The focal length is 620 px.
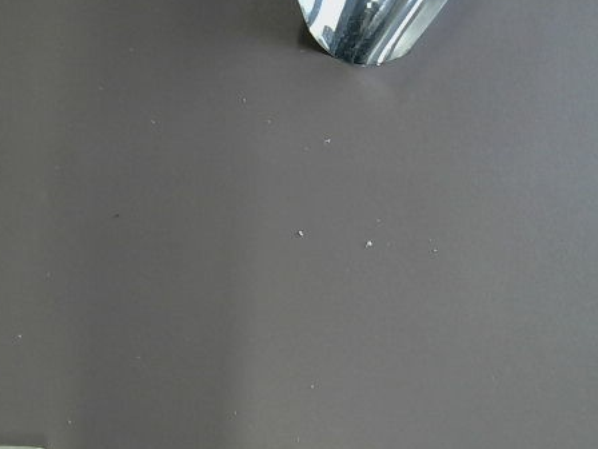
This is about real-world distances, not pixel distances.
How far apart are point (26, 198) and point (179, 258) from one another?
3.80 inches

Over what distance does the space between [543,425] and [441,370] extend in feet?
0.217

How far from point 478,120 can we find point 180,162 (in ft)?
0.571

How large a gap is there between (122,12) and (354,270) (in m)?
0.203

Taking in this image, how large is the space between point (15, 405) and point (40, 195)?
0.123 m

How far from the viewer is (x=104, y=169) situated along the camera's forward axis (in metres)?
0.360

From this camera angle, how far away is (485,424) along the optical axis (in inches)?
13.97

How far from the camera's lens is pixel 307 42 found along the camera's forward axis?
0.357 metres

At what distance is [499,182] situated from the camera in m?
0.355

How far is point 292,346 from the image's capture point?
0.358 metres

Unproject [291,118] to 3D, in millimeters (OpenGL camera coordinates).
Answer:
(-4, 62, -358)

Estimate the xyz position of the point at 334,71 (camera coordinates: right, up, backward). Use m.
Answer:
(0.021, 0.089, -0.357)

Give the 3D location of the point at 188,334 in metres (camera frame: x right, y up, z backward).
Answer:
(-0.064, -0.064, -0.359)

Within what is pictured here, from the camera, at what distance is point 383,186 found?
356 millimetres

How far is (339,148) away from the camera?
1.171 ft

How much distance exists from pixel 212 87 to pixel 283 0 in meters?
0.065

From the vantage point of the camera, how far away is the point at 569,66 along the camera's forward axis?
1.162 ft

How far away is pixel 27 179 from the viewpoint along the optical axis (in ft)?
1.185
